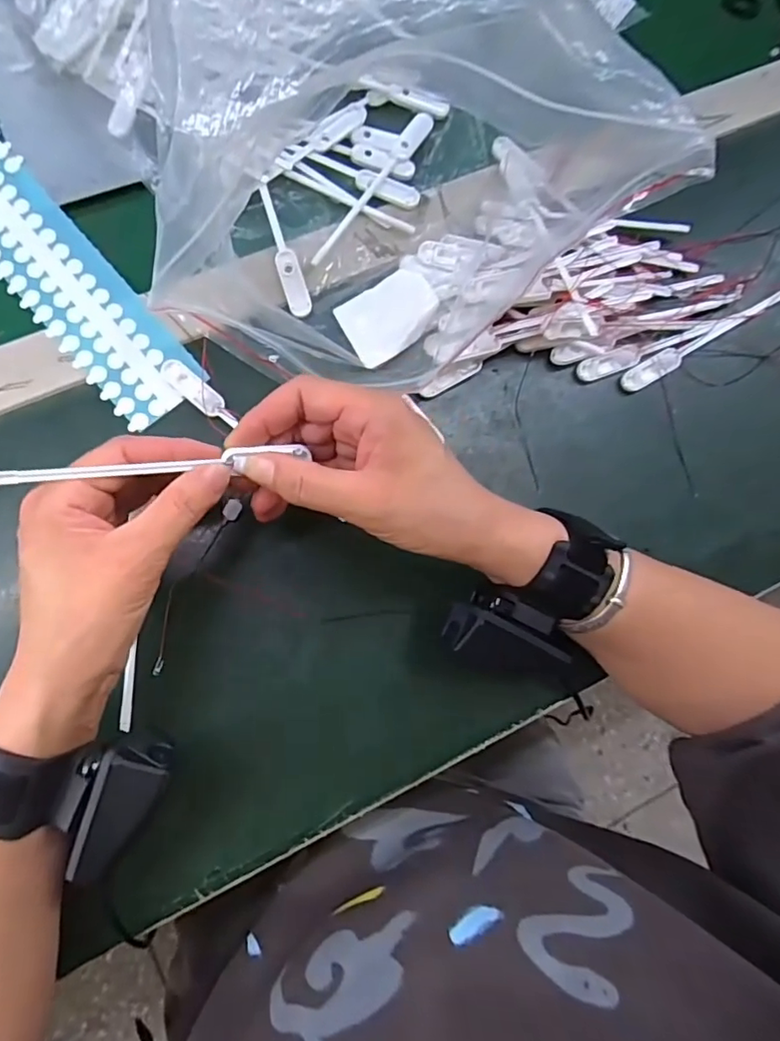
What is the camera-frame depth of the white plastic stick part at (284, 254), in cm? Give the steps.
Edge pixels: (260, 184), (305, 317)
Real size across the view ≈ 9.1 cm
Size in the image = √((305 − 260)² + (317 − 184)²) = 140 px
Focal length ≈ 560 px
Distance from the camera = focal length × real size / size in the image = 560 × 9.1 / 140 = 36.4 cm
